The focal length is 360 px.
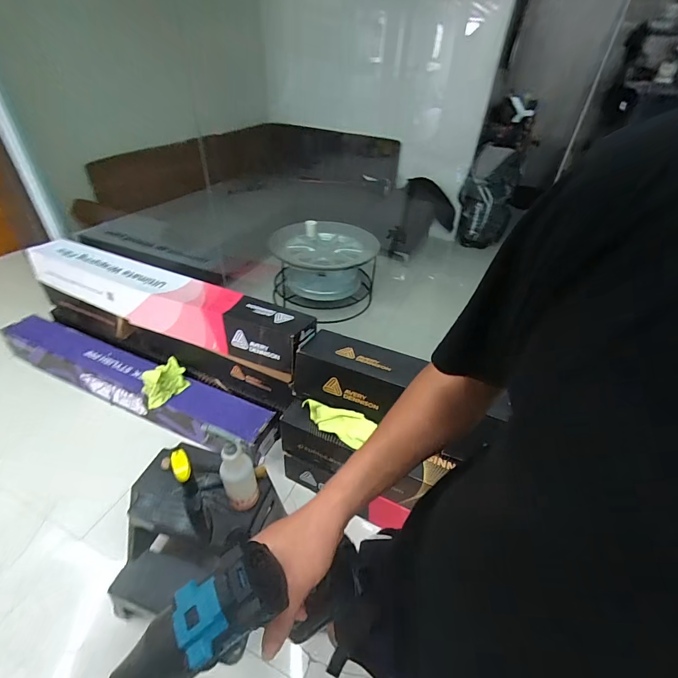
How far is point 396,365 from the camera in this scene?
1293 mm

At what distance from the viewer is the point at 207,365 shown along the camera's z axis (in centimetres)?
164.2

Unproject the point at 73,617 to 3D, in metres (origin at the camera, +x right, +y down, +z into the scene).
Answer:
(-0.868, 0.912, 1.162)

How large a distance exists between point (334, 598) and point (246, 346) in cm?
107.5

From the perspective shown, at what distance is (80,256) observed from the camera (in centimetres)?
179.4

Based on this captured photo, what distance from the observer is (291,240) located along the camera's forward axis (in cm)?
242.2

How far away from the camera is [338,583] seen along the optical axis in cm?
42.6

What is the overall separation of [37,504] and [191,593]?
1572 millimetres

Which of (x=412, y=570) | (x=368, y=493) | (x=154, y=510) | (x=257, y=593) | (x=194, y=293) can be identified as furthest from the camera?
(x=194, y=293)

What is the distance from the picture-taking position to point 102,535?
1369mm

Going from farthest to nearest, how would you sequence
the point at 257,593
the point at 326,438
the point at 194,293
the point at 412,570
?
the point at 194,293, the point at 326,438, the point at 412,570, the point at 257,593

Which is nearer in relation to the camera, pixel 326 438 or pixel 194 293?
pixel 326 438

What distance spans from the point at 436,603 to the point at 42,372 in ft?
7.977

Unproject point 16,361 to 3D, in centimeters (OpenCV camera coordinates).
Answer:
(-177.0, 12.2, 195.1)

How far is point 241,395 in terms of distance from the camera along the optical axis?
164.3 cm

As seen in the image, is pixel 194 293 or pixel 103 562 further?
pixel 194 293

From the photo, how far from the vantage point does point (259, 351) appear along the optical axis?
54.43 inches

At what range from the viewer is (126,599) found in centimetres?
102.2

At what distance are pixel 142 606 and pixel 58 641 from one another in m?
0.351

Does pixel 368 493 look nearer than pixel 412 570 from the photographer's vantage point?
Yes

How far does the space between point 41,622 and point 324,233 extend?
2335 millimetres

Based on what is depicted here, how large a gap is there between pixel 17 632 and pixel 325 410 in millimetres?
1139

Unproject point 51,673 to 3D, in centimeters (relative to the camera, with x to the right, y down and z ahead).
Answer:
(-84.0, 97.9, 103.8)
